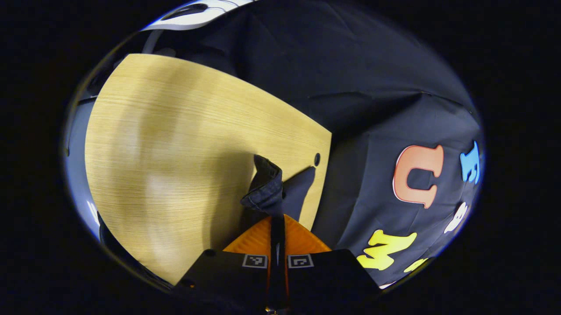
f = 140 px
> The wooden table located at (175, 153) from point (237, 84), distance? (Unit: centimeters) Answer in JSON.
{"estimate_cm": 17.5}
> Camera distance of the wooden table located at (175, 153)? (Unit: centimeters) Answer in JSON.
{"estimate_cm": 16.1}
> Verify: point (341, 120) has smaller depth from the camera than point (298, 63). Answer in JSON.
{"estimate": false}
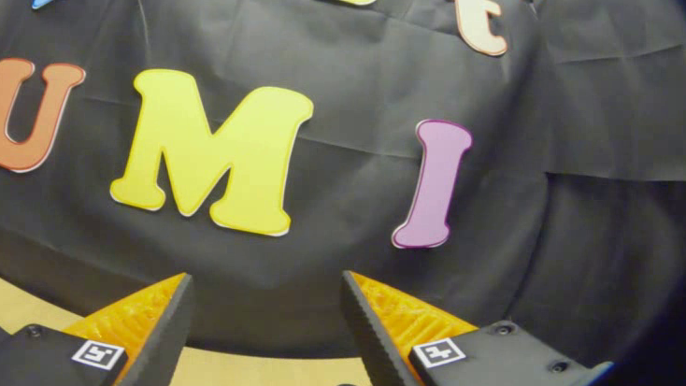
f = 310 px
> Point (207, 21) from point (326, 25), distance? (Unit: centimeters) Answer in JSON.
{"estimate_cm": 26.7}
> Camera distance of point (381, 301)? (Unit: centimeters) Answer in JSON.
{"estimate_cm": 12.5}
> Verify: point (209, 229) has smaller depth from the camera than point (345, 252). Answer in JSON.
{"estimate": true}
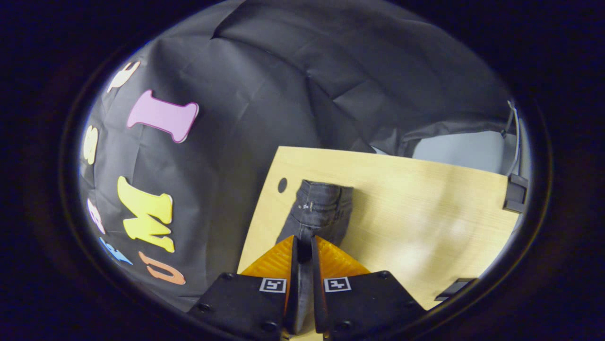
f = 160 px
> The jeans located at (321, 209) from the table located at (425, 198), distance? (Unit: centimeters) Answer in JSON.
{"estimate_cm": 16.5}
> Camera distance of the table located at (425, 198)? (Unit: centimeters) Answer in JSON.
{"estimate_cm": 16.8}
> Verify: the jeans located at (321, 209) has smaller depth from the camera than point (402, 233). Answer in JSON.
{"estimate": true}
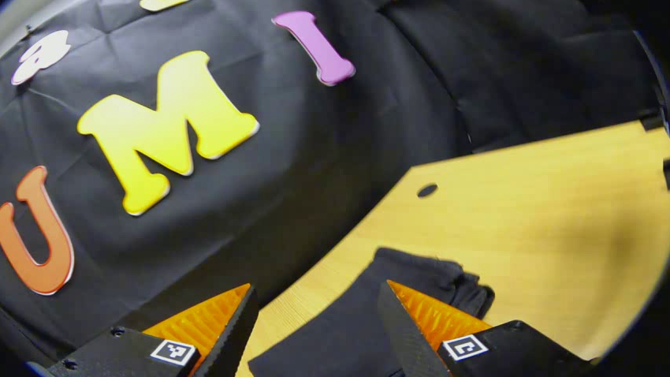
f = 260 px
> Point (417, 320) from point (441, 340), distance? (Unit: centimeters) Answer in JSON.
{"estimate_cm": 1.8}
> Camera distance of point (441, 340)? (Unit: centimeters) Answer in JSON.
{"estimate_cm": 7.5}
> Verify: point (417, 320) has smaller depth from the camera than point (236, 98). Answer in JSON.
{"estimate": true}
